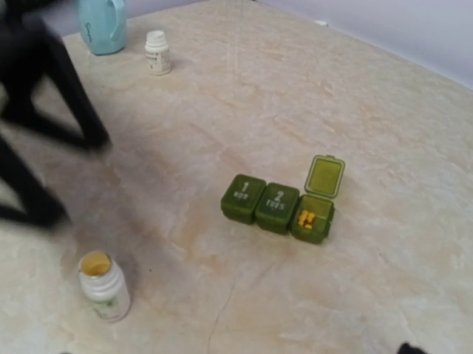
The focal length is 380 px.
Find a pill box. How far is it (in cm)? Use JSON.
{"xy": [239, 203], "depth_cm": 30.1}
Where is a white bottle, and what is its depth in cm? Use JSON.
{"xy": [100, 276], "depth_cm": 22.0}
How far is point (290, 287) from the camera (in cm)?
27.0
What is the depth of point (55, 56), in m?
0.202
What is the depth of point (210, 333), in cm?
24.2
